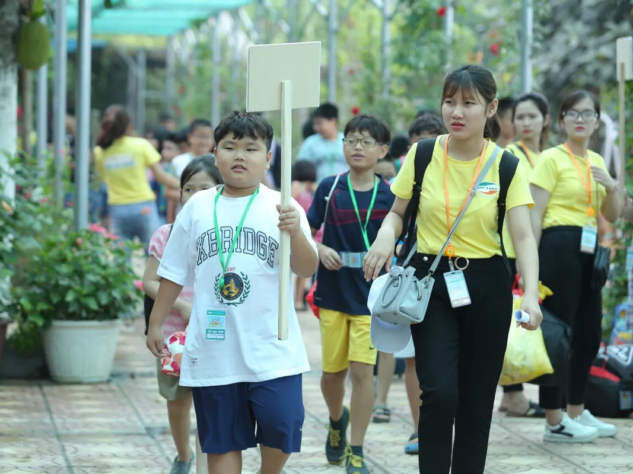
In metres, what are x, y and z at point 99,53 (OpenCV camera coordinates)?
(-6.88, -5.84, 67.41)

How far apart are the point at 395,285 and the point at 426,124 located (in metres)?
4.50

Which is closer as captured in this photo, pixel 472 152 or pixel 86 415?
pixel 472 152

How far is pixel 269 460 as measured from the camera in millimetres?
7605

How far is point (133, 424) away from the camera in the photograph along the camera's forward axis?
12.3 m

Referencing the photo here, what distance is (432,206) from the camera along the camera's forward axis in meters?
7.84

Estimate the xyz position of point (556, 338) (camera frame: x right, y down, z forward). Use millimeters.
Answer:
(1239, 525, 10942)

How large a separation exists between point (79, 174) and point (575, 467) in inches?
234

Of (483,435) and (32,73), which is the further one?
(32,73)

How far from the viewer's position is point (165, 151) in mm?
24432

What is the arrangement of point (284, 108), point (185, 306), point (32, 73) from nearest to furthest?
point (284, 108)
point (185, 306)
point (32, 73)

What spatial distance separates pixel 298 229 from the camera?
290 inches

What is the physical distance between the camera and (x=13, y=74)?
15.8 meters

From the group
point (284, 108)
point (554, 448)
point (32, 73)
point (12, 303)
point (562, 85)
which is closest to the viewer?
point (284, 108)

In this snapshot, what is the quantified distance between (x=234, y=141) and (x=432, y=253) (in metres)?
0.87

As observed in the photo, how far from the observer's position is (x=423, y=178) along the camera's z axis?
7.97m

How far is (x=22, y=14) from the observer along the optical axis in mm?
15672

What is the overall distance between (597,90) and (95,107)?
135 feet

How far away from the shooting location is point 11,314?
1429 centimetres

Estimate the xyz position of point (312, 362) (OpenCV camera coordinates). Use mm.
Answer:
(-28, 973, 16453)

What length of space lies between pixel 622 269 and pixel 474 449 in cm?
706

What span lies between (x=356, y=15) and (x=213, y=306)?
40.1 metres

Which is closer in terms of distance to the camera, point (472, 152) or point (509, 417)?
point (472, 152)
